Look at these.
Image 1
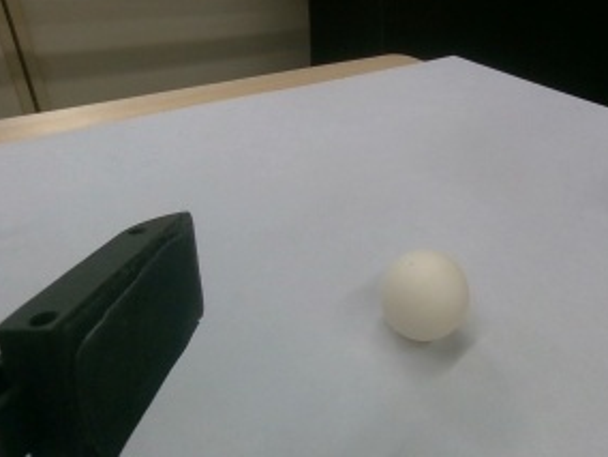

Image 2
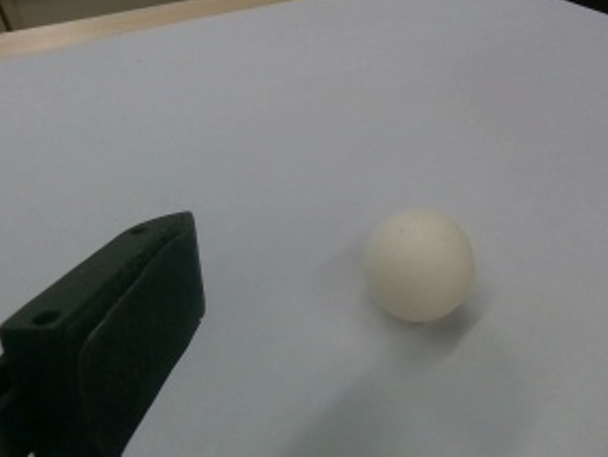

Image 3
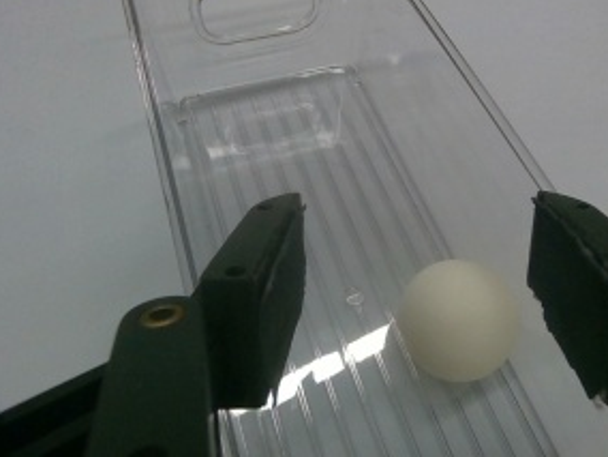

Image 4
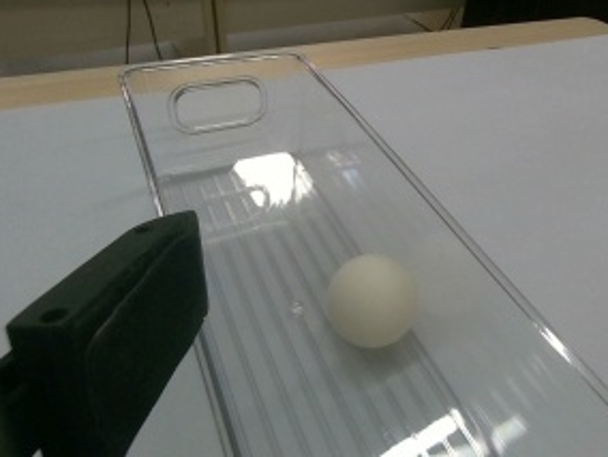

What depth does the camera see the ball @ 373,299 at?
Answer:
19.2 centimetres
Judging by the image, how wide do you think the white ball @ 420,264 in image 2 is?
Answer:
3.9 centimetres
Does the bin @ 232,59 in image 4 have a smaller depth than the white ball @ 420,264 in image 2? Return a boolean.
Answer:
false
